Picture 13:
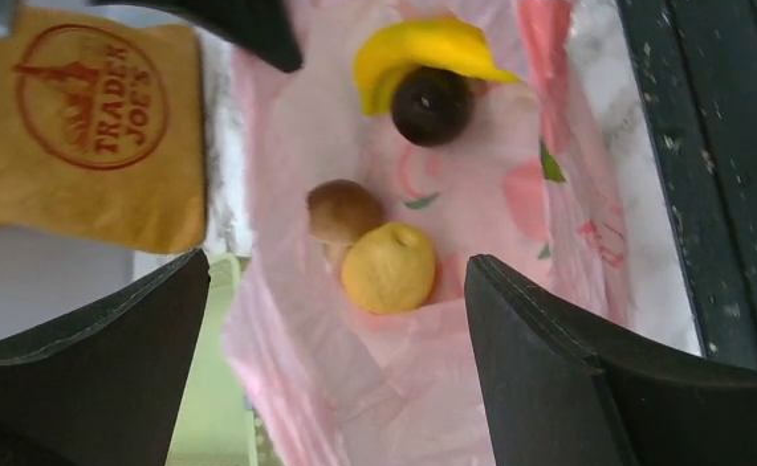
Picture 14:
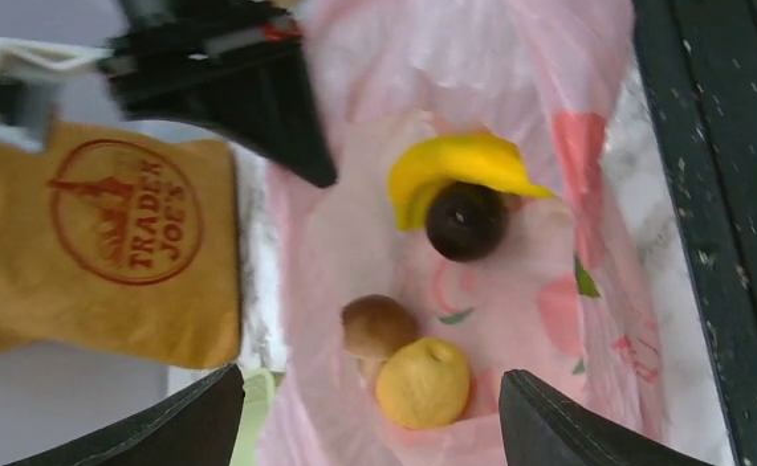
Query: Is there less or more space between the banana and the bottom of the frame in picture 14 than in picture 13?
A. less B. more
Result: A. less
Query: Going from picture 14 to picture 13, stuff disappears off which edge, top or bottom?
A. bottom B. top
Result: B. top
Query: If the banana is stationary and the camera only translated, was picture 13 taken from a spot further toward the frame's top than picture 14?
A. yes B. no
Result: B. no
